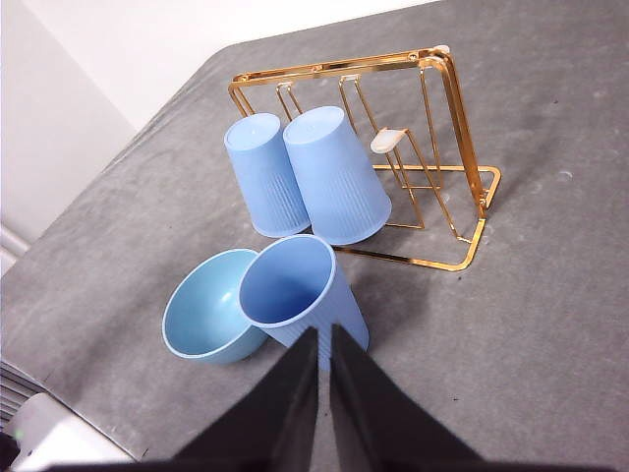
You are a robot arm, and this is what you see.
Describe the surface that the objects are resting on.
The objects are on a flat, dark grey surface.

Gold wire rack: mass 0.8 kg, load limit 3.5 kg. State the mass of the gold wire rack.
The gold wire rack has a mass of 0.8 kg.

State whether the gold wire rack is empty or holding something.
The gold wire rack is holding two blue cups.

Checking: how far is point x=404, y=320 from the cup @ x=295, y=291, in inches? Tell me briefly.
Just about 3.9 inches.

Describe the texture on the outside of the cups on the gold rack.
The cups on the rack have fine vertical ridges running along their sides.

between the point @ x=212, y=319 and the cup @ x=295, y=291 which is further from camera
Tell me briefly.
Farther: the point @ x=212, y=319

